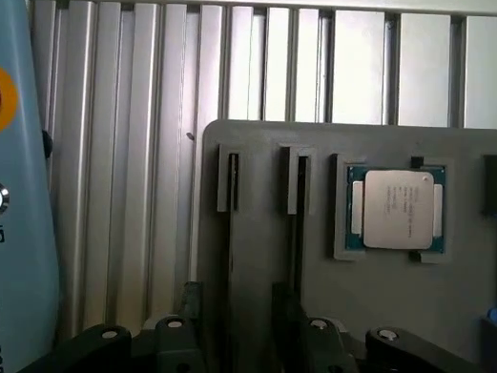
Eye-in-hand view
the square silver CPU chip width (real) - 3.7 centimeters
